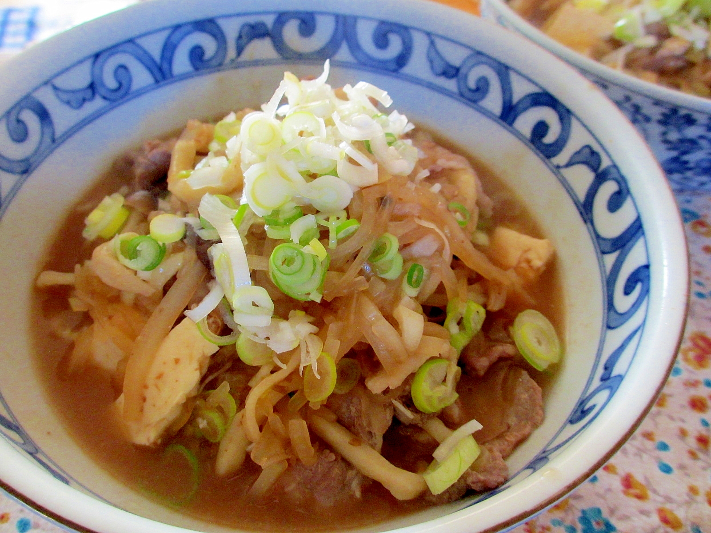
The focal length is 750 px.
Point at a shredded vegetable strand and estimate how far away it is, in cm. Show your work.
Position in the image: (261, 391)
Edge pixels: (245, 431), (294, 349)
Size in pixels = √((294 − 245)² + (431 − 349)²) = 96 px
True size ≈ 2.1 cm
Depth = focal length × true size ÷ size in pixels = 750 × 2.1 ÷ 96 = 16.4 cm
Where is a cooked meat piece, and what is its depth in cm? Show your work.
Position in the image: (519, 411)
Edge pixels: (507, 456), (528, 372)
Size in pixels = √((528 − 507)² + (456 − 372)²) = 87 px
True size ≈ 2.0 cm
Depth = focal length × true size ÷ size in pixels = 750 × 2.0 ÷ 87 = 17.2 cm
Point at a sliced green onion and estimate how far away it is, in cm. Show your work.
Position in the image: (227, 244)
Edge pixels: (212, 195), (232, 298)
Size in pixels = √((232 − 212)² + (298 − 195)²) = 105 px
True size ≈ 2.3 cm
Depth = focal length × true size ÷ size in pixels = 750 × 2.3 ÷ 105 = 16.4 cm
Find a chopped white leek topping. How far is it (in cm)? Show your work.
Position in the image: (318, 144)
Edge pixels: (215, 163), (410, 123)
Size in pixels = √((410 − 215)² + (163 − 123)²) = 199 px
True size ≈ 4.5 cm
Depth = focal length × true size ÷ size in pixels = 750 × 4.5 ÷ 199 = 17.0 cm
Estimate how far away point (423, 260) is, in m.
0.176
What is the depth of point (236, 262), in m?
0.161
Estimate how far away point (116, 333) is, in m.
0.177
